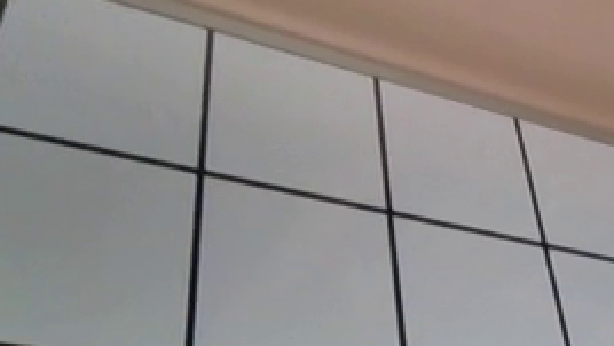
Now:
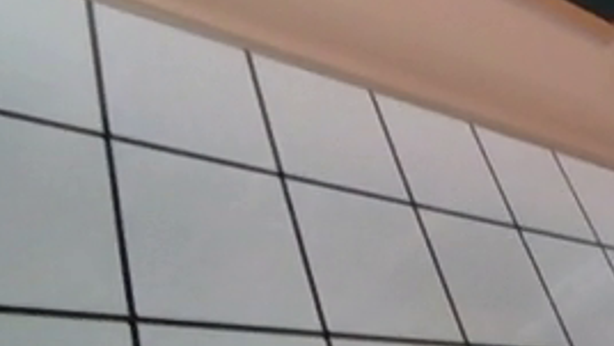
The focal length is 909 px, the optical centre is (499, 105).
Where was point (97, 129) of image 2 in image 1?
[381, 206]
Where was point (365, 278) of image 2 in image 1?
out of view
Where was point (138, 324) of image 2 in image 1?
out of view
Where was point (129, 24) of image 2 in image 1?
[410, 99]
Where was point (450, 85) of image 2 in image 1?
out of view
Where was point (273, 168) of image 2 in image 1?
[538, 238]
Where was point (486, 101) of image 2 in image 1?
out of view
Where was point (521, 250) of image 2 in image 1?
out of view
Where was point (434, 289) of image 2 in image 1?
out of view
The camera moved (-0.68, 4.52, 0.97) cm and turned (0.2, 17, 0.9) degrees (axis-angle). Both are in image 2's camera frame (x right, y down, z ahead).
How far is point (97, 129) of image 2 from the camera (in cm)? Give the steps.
Same point in image 1: (381, 206)
Lens distortion: small
With the camera's turn undone = (381, 206) rotated by (-0.2, -17, -0.9) degrees = (88, 223)
Shift in y = 223 - 129 = 94 px
Pixels from centre = 223 - 105 = 118 px
Depth = (focal length * move down - pixels from centre * move ahead) / shift = (909 * 4.52 - 118 * 0.97) / 94 = (4108.68 - 114.46) / 94 = 3994.22 / 94 = 42.5 cm
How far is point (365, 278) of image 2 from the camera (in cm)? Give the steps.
Same point in image 1: out of view, so can't triangulate
Depth: about 49.1 cm
